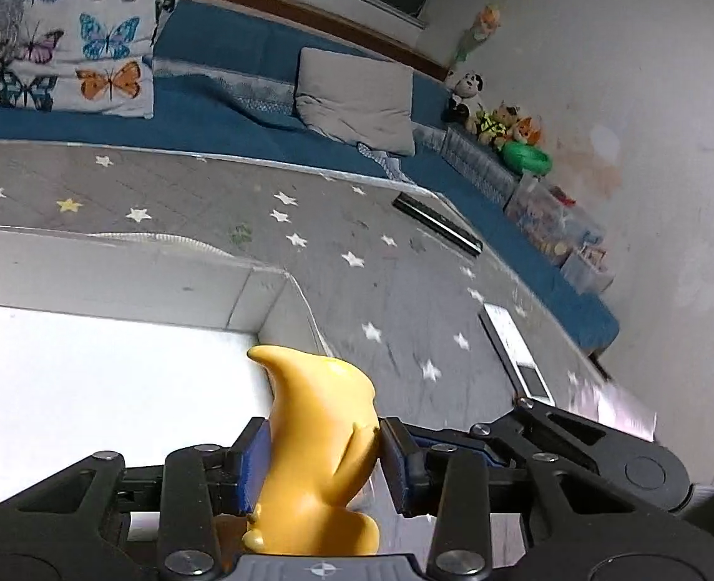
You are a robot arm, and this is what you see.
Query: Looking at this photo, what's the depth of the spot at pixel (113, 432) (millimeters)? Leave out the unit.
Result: 249
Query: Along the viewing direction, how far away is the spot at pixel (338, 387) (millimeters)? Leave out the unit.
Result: 158
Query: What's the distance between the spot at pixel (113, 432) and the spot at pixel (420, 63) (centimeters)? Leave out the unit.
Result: 285.8
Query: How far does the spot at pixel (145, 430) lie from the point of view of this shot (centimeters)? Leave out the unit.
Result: 26.2
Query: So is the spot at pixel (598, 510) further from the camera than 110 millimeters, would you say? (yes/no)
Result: No.
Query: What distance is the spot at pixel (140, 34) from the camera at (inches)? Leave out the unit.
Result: 49.5
